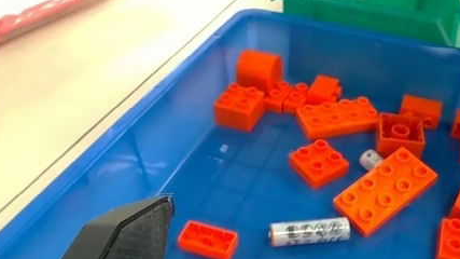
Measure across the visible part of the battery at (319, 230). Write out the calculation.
Actual span ≈ 4.6 cm
Opposite edges: (269, 235), (349, 228)
Span in the image = √((349 - 269)² + (235 - 228)²) = 80 px
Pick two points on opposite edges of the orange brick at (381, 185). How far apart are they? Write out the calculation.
Actual span ≈ 3.0 cm
Opposite edges: (371, 172), (400, 209)
Span in the image = √((400 - 371)² + (209 - 172)²) = 47 px
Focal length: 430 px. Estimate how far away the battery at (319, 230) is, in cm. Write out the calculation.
Depth = focal length × actual span / span in the image = 430 × 4.6 / 80 = 24.7 cm
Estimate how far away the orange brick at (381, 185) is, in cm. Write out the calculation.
Depth = focal length × actual span / span in the image = 430 × 3.0 / 47 = 27.4 cm
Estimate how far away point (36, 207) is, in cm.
18.6
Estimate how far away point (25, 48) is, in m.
0.41
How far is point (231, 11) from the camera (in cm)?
49.9
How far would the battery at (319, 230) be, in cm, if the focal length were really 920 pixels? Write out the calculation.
Depth = focal length × actual span / span in the image = 920 × 4.6 / 80 = 52.9 cm
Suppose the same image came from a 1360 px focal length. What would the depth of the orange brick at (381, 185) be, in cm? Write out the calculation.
Depth = focal length × actual span / span in the image = 1360 × 3.0 / 47 = 86.8 cm
